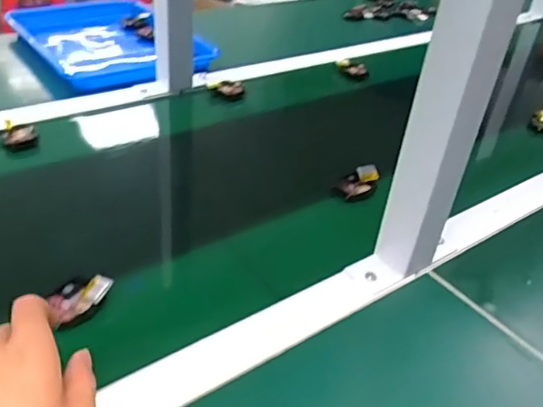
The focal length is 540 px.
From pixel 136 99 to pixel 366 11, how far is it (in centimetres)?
63.8

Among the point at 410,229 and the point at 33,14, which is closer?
the point at 410,229

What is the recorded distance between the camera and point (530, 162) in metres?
1.464

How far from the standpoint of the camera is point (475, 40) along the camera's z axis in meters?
0.364

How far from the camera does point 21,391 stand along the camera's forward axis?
25.8cm

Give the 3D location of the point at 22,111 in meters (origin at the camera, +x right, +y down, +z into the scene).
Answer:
(-0.295, -0.109, 0.639)

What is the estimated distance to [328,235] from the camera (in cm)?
69.6

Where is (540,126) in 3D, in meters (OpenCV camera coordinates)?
(0.399, -0.115, 0.799)

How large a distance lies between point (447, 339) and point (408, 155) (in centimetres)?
15.8

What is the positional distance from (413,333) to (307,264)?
277 mm

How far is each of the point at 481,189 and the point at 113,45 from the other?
118.2cm

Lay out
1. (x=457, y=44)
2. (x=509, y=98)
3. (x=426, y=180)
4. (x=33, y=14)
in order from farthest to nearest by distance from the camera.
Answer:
1. (x=509, y=98)
2. (x=33, y=14)
3. (x=426, y=180)
4. (x=457, y=44)

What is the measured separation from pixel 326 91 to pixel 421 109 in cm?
52.0

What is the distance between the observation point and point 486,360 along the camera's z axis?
432 millimetres

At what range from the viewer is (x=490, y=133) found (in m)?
1.505

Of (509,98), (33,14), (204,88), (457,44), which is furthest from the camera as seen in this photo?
(509,98)

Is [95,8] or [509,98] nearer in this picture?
[95,8]

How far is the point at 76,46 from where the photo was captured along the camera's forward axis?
93.8 centimetres

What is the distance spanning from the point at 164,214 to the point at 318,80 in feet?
1.144

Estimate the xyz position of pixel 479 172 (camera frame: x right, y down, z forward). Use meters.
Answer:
(0.629, -0.095, 1.626)

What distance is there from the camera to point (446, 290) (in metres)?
0.487

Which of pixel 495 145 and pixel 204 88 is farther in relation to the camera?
pixel 495 145

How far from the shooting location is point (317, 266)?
2.356ft
